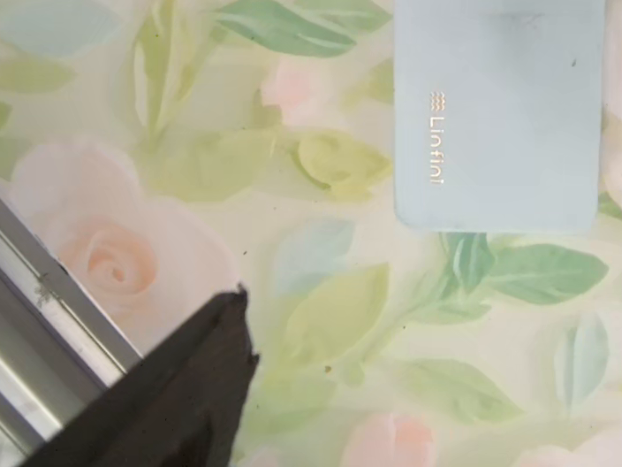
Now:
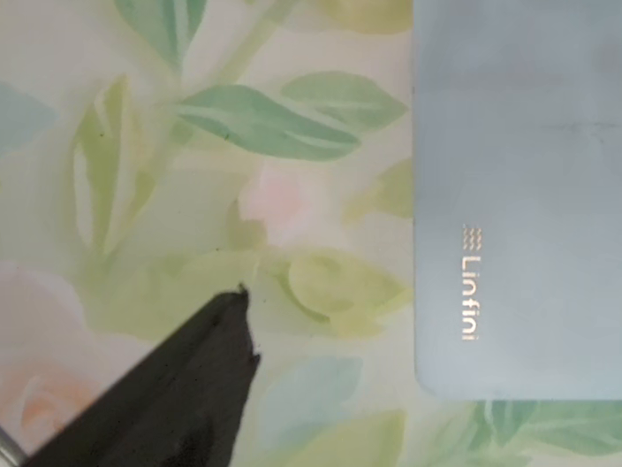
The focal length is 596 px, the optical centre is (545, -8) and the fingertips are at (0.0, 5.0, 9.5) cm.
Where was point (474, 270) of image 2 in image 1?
[439, 127]
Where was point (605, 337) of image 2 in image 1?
[540, 182]
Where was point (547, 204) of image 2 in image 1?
[494, 77]
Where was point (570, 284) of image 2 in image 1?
[512, 139]
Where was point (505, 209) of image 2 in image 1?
[464, 82]
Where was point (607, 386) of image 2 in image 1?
[540, 218]
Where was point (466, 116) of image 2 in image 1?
[432, 8]
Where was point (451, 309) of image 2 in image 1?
[422, 157]
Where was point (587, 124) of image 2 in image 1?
[524, 14]
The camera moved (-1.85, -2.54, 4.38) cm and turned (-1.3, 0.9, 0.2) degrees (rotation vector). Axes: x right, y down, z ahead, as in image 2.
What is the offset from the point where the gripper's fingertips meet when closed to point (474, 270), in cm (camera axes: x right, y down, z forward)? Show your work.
Match in image 1: (439, 127)
Lens distortion: small
With the camera's turn undone = (439, 127) rotated by (1.3, -0.9, -0.2) degrees = (430, 114)
Parallax in y = 114 - 270 = -156 px
Pixels from centre = 114 - (-8) = 122 px
Depth = (focal length * move down - pixels from centre * move ahead) / parallax = (596 * (-2.54) - 122 * 4.38) / (-156) = (-1513.84 - 534.36) / (-156) = -2048.2 / (-156) = 13.1 cm
Right of the camera: about -1.5 cm
Down from the camera: about 5.7 cm
Offset = (right, down, depth) - fingertips = (-1.5, 5.7, 13.1) - (0.0, 5.0, 9.5) = (-1.5, 0.7, 3.6) cm
If I closed now, would that point be between the fingertips? no
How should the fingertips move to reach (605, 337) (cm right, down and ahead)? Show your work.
Match in image 1: (540, 182)
Lens distortion: small
With the camera's turn undone = (540, 182) rotated by (1.3, -0.9, -0.2) degrees = (531, 167)
Parallax in y = 167 - 337 = -170 px
Pixels from centre = 167 - (-8) = 175 px
Depth = (focal length * move down - pixels from centre * move ahead) / parallax = (596 * (-2.54) - 175 * 4.38) / (-170) = (-1513.84 - 766.5) / (-170) = -2280.34 / (-170) = 13.4 cm
Right of the camera: about 1.4 cm
Down from the camera: about 7.3 cm
Offset = (right, down, depth) - fingertips = (1.4, 7.3, 13.4) - (0.0, 5.0, 9.5) = (1.4, 2.3, 3.9) cm
If I closed now, would that point be between the fingertips? no
